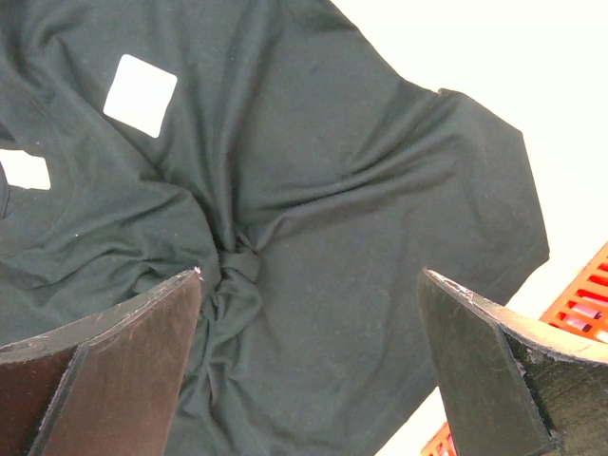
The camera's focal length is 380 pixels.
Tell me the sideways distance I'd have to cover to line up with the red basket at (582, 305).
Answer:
With respect to the gripper tips, the lateral displacement of the red basket at (582, 305) is 26.1 cm right.
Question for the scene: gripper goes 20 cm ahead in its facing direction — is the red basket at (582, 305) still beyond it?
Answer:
no
